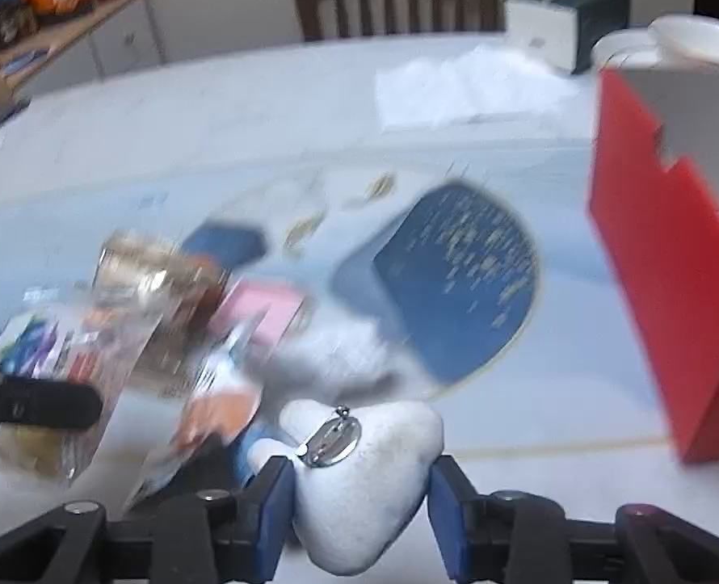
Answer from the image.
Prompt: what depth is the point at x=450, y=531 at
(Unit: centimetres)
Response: 11.0 cm

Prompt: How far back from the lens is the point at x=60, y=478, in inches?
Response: 7.7 in

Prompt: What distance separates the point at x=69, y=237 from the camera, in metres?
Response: 0.465 m

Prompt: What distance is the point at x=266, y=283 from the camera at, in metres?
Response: 0.374 m

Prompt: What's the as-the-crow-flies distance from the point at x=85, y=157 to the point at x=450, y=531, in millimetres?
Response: 597 mm

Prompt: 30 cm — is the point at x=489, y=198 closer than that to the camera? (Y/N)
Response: N

